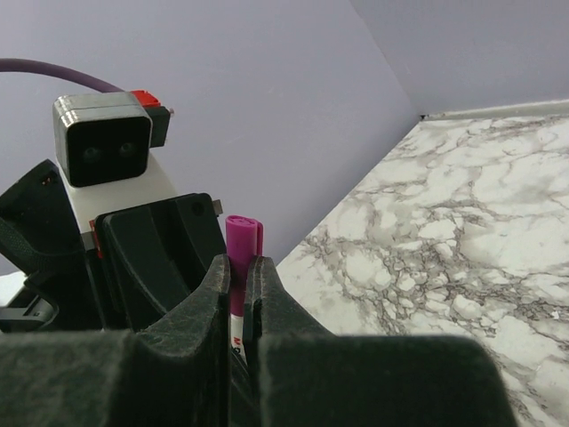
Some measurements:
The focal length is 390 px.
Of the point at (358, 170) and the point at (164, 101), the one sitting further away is the point at (358, 170).
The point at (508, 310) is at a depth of 40.5 cm.
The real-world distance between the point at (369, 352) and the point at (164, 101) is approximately 70.5 cm.
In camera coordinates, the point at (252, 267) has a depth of 12.7 cm.
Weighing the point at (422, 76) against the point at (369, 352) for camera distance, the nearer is the point at (369, 352).
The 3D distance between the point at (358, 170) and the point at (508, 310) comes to 49.1 cm.
